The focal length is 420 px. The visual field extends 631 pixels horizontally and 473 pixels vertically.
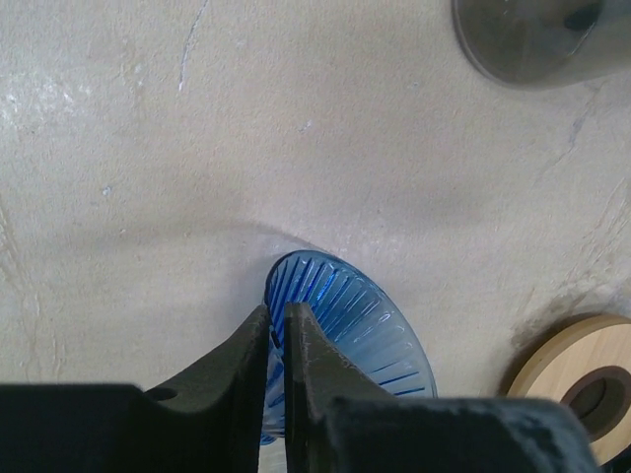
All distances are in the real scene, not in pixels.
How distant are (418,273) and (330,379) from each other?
0.535 feet

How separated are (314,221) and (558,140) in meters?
0.14

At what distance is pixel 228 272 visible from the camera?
0.20 metres

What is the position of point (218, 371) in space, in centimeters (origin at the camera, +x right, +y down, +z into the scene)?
(-1.9, 2.7, 8.4)

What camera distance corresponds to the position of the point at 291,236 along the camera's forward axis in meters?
0.21

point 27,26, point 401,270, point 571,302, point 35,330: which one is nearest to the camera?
point 27,26

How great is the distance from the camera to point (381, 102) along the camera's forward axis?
198mm

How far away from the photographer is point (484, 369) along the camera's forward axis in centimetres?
27.2

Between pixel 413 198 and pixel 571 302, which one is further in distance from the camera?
pixel 571 302

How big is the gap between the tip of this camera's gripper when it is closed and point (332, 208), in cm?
7.5

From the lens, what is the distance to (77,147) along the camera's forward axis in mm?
169

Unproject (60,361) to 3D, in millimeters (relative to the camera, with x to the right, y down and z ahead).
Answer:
(-121, 59, 196)

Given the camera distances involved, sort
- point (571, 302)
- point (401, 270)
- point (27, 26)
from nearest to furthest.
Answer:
point (27, 26) → point (401, 270) → point (571, 302)

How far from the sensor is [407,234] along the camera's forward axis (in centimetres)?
22.5

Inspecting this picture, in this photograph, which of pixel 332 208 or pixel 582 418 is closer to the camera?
pixel 332 208

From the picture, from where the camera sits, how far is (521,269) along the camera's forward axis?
25.4 cm

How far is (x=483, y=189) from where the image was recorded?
0.750ft

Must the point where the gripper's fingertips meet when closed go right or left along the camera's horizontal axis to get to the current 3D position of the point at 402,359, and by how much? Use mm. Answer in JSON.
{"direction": "right", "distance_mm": 54}

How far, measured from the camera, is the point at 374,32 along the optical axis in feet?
0.61

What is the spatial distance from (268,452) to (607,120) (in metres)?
0.25

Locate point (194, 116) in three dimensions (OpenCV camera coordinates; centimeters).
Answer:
(-5.1, -5.1, 17.8)

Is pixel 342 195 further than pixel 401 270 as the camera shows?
No

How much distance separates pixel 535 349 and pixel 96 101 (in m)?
0.29

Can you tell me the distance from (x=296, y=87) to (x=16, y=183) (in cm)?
12.2

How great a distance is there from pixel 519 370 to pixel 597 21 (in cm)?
20.7

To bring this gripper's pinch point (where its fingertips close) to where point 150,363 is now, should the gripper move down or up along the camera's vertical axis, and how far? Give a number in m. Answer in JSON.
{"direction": "down", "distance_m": 0.038}

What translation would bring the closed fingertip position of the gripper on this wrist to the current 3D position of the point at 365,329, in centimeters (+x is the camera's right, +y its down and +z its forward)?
(3.5, 1.9, 5.6)
